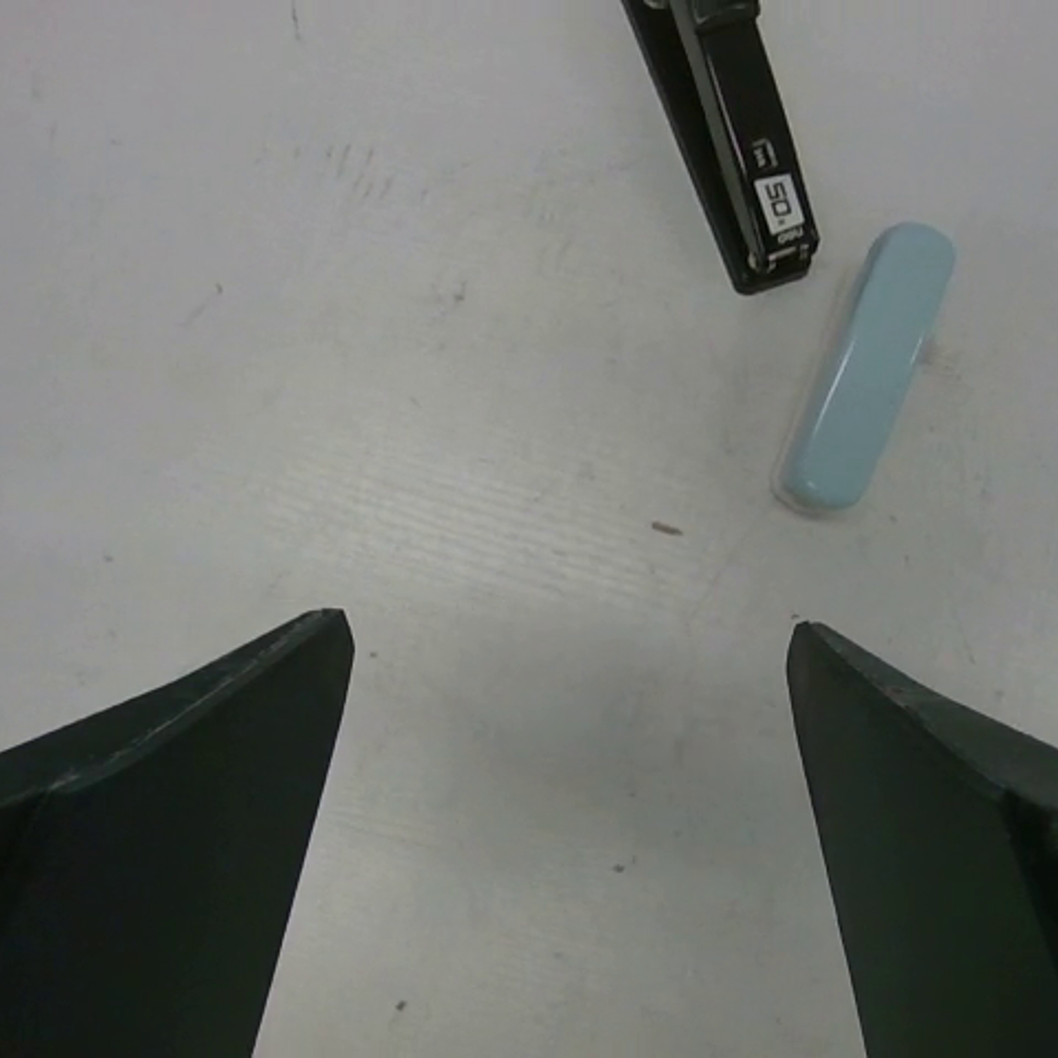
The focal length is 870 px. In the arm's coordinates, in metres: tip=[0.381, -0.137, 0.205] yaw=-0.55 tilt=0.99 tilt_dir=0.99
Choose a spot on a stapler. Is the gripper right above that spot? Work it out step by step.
Stapler: pixel (704, 54)
Going straight down, the gripper lands at: (564, 635)
Error right in the image ≈ 0.047 m
Error up in the image ≈ 0.205 m
Image right, in the arm's axes = (cos(yaw), sin(yaw)) = (cos(-0.55), sin(-0.55)) = (0.853, -0.523)
Image up, in the arm's axes = (-sin(yaw), cos(yaw)) = (0.523, 0.853)
Move = error right * image right + error up * image up = 0.047 * (0.853, -0.523) + 0.205 * (0.523, 0.853) = (0.147, 0.150) m
New position = tip + move = (0.381, -0.137) + (0.147, 0.150) = (0.528, 0.013) m
Distance to move = sqrt(0.147^2 + 0.150^2) = 0.210 m
Lined up (within 0.02 m)? 0.210 >= 0.02, so no
